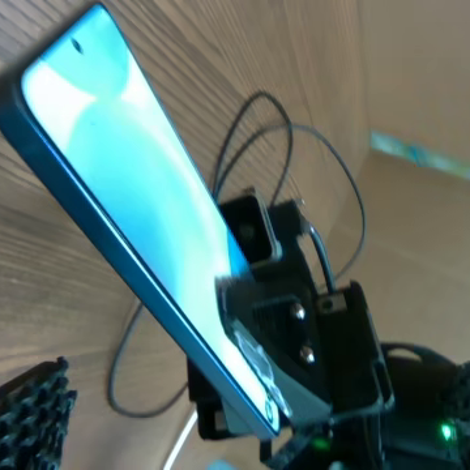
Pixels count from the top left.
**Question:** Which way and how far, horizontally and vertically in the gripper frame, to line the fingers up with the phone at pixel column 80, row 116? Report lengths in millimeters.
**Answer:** Aligning the claw with the phone at pixel column 80, row 116 in the gripper's own frame takes 37 mm to the left and 54 mm up.

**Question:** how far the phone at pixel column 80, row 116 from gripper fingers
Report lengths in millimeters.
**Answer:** Straight-line range from the fingertips to the phone at pixel column 80, row 116: 71 mm.

